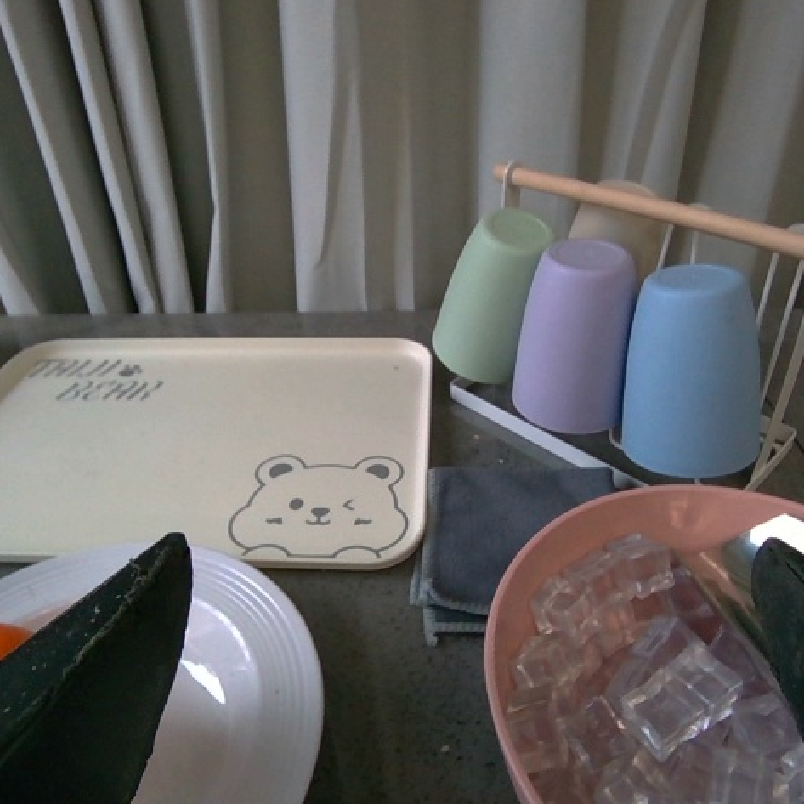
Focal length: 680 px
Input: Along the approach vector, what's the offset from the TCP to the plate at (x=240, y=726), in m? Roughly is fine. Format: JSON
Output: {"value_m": 0.11}
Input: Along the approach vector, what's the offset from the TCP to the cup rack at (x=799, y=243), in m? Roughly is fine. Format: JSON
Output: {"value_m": 0.29}
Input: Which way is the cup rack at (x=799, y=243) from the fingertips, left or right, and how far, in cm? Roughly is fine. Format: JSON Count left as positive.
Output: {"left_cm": -20}
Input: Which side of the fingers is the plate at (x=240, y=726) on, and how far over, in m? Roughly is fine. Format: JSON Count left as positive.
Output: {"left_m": 0.09}
